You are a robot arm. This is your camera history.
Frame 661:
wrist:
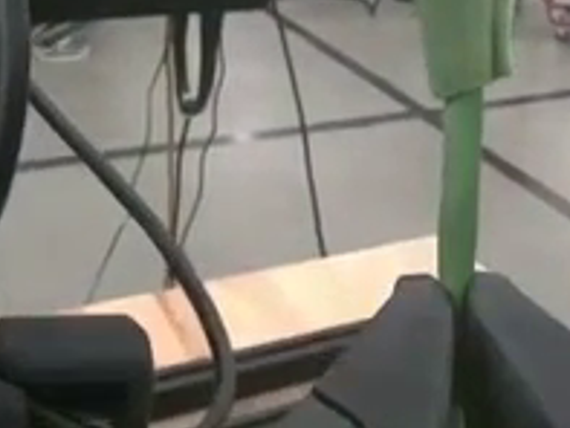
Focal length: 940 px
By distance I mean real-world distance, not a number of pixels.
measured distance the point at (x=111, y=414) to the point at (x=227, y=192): 8 feet
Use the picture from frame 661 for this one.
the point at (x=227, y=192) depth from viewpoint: 9 feet
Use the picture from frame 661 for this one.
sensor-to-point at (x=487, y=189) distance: 9 feet
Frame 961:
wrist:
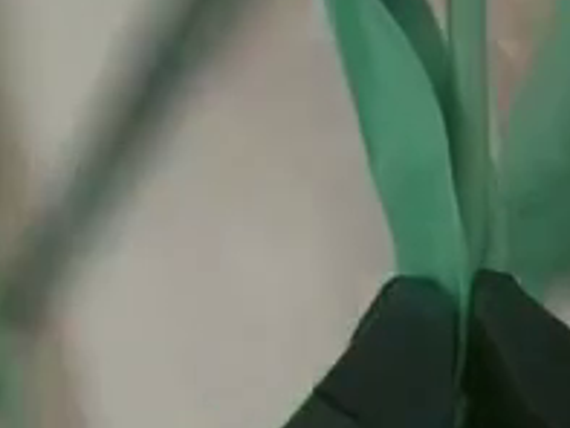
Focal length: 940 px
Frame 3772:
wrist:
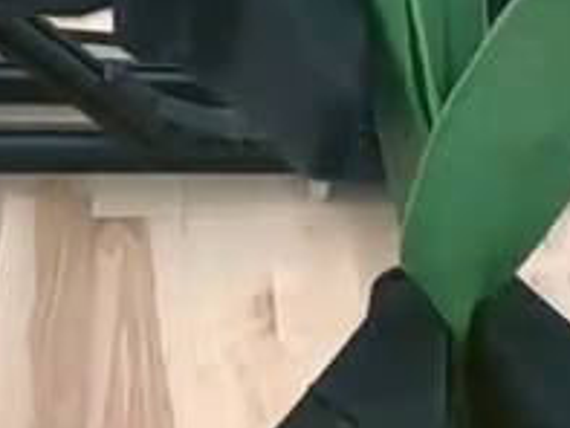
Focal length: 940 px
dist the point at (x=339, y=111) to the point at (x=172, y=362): 1 foot
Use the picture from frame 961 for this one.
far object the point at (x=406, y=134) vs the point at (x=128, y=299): The point at (x=128, y=299)
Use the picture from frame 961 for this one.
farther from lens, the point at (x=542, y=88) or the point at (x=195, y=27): The point at (x=195, y=27)
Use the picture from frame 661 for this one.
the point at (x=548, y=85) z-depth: 12 feet
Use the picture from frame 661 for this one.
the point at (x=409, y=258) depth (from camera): 2 feet
